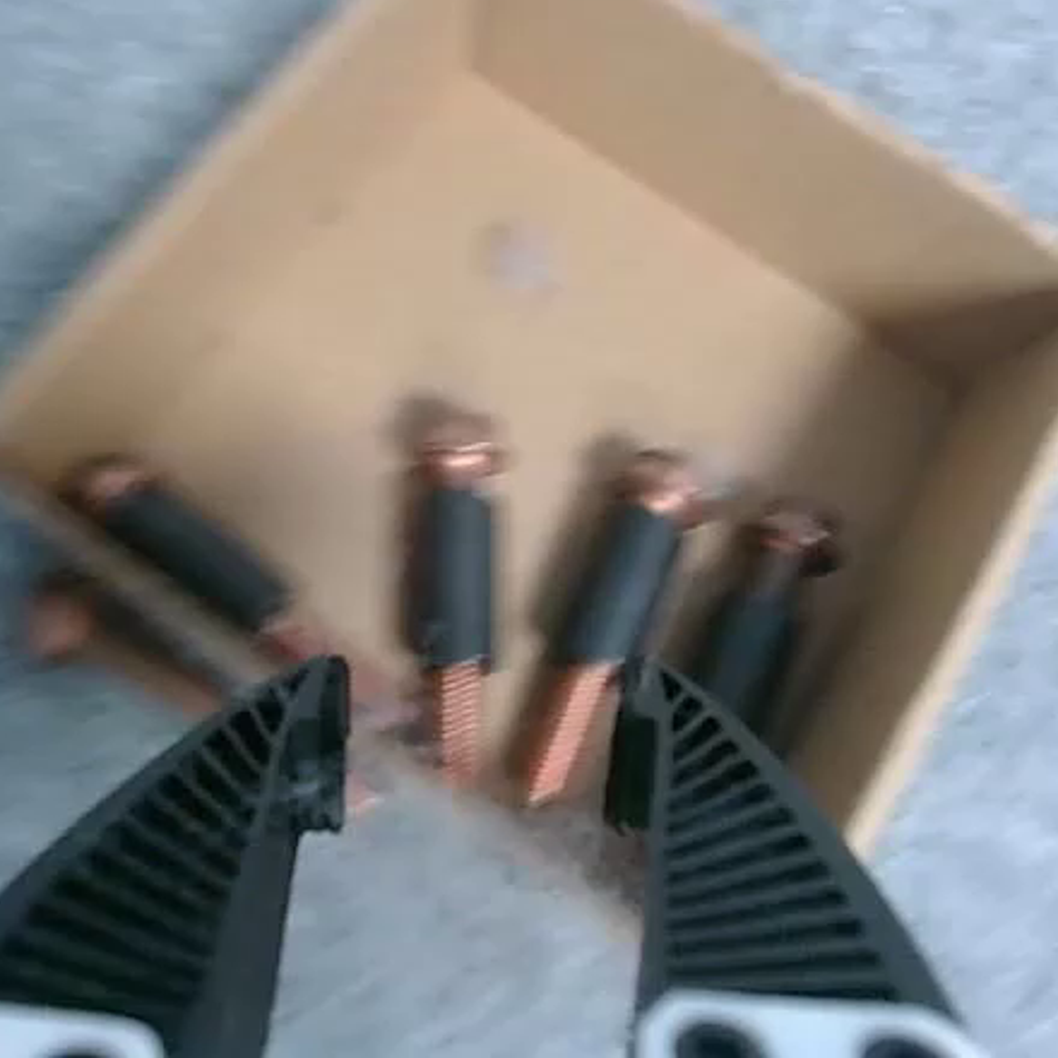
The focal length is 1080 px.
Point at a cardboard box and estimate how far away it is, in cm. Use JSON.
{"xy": [527, 193], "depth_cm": 25.3}
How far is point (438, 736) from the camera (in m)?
0.204
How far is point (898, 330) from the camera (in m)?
0.250
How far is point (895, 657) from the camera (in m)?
0.193
